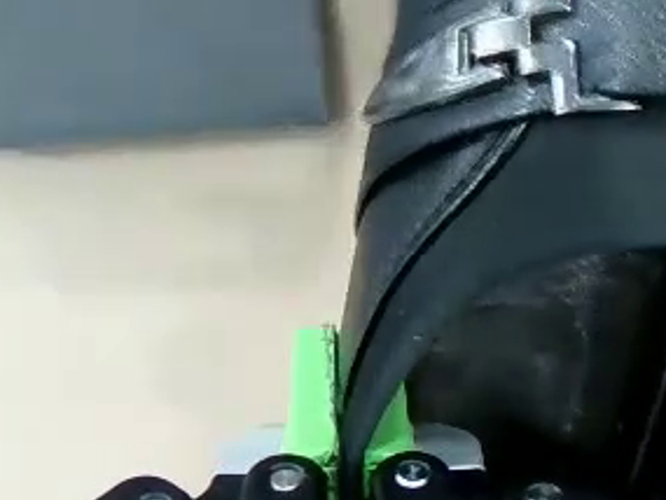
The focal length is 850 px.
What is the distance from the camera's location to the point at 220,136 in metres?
0.406

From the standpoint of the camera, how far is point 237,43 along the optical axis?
332 millimetres

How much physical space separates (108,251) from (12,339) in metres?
0.075

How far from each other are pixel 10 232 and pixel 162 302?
0.308ft

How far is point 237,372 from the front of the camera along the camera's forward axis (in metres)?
0.406

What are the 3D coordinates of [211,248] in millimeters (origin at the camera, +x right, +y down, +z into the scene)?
(-59, 0, 408)

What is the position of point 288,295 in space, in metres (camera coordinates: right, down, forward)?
(-0.021, 0.022, 0.402)

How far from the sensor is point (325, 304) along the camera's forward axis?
398 mm

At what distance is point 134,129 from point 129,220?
7.7 cm

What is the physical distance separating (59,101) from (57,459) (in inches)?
7.58

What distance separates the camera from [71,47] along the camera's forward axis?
0.343 m

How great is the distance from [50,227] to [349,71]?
6.84 inches

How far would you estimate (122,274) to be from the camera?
0.416 m

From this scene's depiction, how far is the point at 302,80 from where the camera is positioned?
333mm

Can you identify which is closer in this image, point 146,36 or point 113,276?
point 146,36

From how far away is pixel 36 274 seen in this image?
0.424 metres

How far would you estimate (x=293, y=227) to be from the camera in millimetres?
401

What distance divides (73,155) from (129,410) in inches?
5.25

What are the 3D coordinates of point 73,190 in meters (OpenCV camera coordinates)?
(-0.133, -0.029, 0.420)
